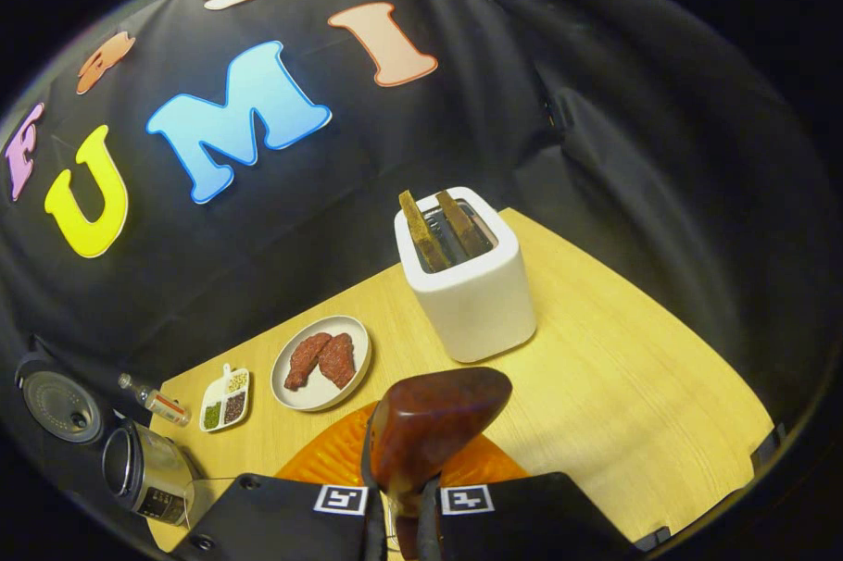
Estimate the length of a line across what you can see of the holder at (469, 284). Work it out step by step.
Actual size ~ 11.3 cm
Edges: (410, 286), (523, 258)
Size in pixels = sqrt((523 - 410)**2 + (286 - 258)**2) = 116 px
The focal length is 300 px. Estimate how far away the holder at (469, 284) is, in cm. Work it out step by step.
Distance = focal length * actual size / size in pixels = 300 * 11.3 / 116 = 29.2 cm
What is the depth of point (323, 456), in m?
0.086
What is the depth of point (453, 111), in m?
0.588
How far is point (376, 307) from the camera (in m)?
0.537
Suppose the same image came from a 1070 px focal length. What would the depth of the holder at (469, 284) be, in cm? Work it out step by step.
Distance = focal length * actual size / size in pixels = 1070 * 11.3 / 116 = 104.2 cm
